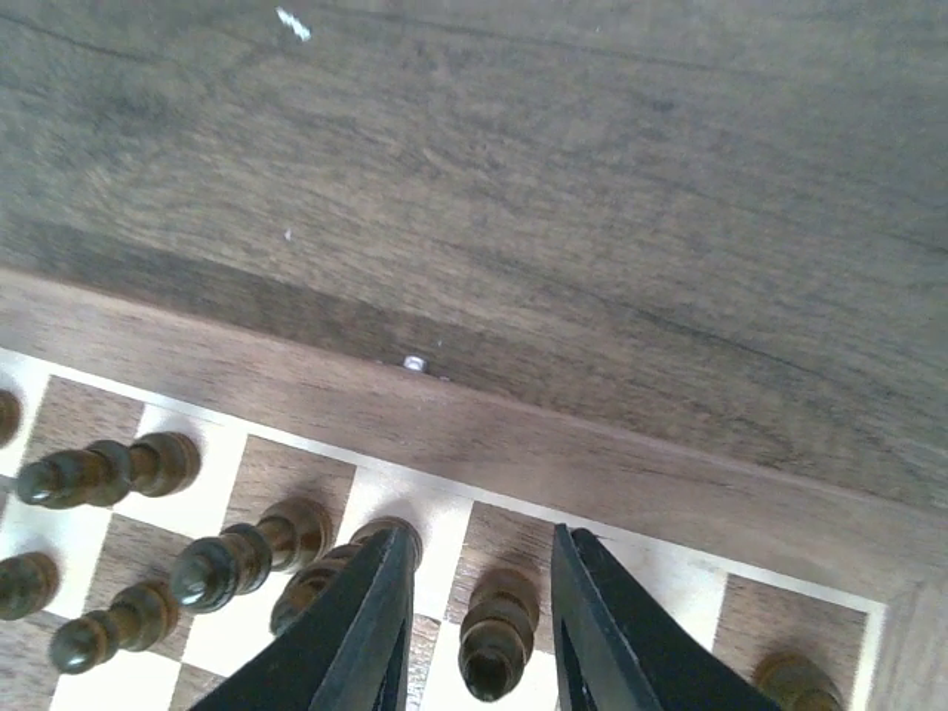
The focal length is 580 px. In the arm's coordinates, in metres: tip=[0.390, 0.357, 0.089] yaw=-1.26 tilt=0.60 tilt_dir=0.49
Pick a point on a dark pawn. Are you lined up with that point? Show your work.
Dark pawn: pixel (97, 474)
Going straight down, the gripper lands at: (502, 526)
Offset right in the image ≈ -0.082 m
Offset up in the image ≈ 0.013 m
Image right, in the arm's axes = (cos(yaw), sin(yaw)) = (cos(-1.26), sin(-1.26)) = (0.306, -0.952)
Image up, in the arm's axes = (-sin(yaw), cos(yaw)) = (0.952, 0.306)
Move = offset right × image right + offset up × image up = -0.082 × (0.306, -0.952) + 0.013 × (0.952, 0.306) = (-0.013, 0.082) m
New position = tip + move = (0.390, 0.357) + (-0.013, 0.082) = (0.377, 0.439) m
Length of the move = √((-0.013)² + 0.082²) = 0.083 m
Lined up (within 0.02 m)? 0.083 ≥ 0.02, so no
